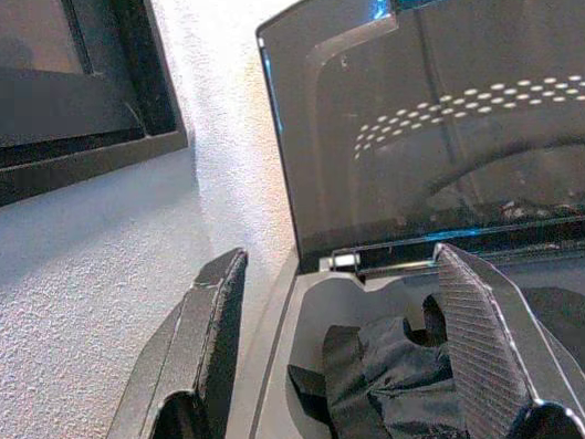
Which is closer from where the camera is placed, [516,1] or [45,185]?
[45,185]

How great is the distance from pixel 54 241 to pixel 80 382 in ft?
0.413

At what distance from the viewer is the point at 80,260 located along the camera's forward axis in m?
0.422

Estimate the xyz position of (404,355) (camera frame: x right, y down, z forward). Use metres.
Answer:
(0.086, 0.105, 0.352)

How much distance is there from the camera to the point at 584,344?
0.324 m

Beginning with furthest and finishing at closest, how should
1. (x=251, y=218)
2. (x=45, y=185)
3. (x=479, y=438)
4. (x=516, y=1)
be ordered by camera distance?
(x=251, y=218) > (x=516, y=1) > (x=45, y=185) > (x=479, y=438)

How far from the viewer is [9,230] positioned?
1.134ft

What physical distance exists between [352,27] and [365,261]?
0.257 metres

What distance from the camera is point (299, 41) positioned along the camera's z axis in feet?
1.588

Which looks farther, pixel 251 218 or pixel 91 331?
pixel 251 218

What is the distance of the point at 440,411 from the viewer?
0.307m

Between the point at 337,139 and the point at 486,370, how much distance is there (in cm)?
43.5

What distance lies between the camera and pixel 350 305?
19.45 inches

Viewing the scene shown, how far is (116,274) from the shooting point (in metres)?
0.473

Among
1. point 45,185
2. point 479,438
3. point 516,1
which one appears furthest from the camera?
point 516,1

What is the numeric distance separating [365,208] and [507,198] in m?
0.152

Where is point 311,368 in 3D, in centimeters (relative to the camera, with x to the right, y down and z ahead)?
(1.6, 13.0, 39.5)

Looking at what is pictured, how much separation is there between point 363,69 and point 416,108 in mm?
71

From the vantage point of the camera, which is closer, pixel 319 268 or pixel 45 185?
pixel 45 185

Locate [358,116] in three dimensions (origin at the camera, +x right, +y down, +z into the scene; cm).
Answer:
(7.2, -11.4, 49.0)

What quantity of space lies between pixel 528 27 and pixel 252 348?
1.329 feet

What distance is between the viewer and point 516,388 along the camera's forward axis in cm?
7.0

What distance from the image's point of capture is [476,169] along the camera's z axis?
48.6 cm
